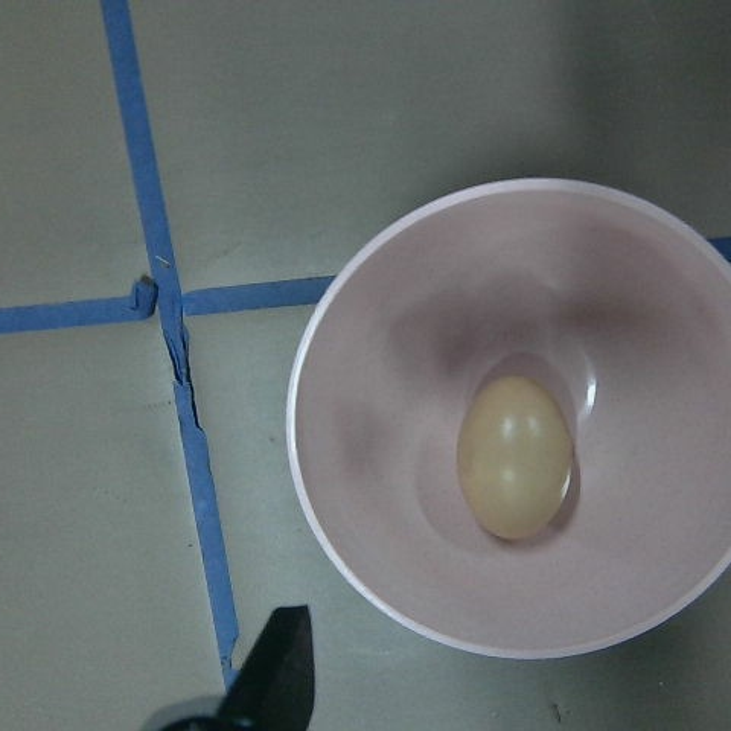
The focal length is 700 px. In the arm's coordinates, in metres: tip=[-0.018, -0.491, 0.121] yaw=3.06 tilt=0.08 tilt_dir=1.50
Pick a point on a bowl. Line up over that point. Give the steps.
Bowl: at (570, 285)
Spot straight below the gripper: (502, 486)
Gap right in the image ~ 0.027 m
Gap up in the image ~ 0.067 m
Image right, in the arm's axes = (cos(yaw), sin(yaw)) = (cos(3.06), sin(3.06)) = (-0.997, 0.082)
Image up, in the arm's axes = (-sin(yaw), cos(yaw)) = (-0.082, -0.997)
Move = gap right * image right + gap up * image up = 0.027 * (-0.997, 0.082) + 0.067 * (-0.082, -0.997) = (-0.032, -0.065) m
New position = tip + move = (-0.018, -0.491) + (-0.032, -0.065) = (-0.050, -0.556) m
Distance to move = sqrt((-0.032)**2 + (-0.065)**2) = 0.072 m
Lined up before moving (within 0.02 m)? 0.072 >= 0.02, so no
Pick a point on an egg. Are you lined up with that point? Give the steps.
Egg: at (515, 440)
Spot straight below the gripper: (502, 486)
Gap right in the image ~ 0.005 m
Gap up in the image ~ 0.014 m
Image right, in the arm's axes = (cos(yaw), sin(yaw)) = (cos(3.06), sin(3.06)) = (-0.997, 0.082)
Image up, in the arm's axes = (-sin(yaw), cos(yaw)) = (-0.082, -0.997)
Move = gap right * image right + gap up * image up = 0.005 * (-0.997, 0.082) + 0.014 * (-0.082, -0.997) = (-0.006, -0.014) m
New position = tip + move = (-0.018, -0.491) + (-0.006, -0.014) = (-0.024, -0.505) m
Distance to move = sqrt((-0.006)**2 + (-0.014)**2) = 0.015 m
Lined up (within 0.02 m)? 0.015 < 0.02, so yes
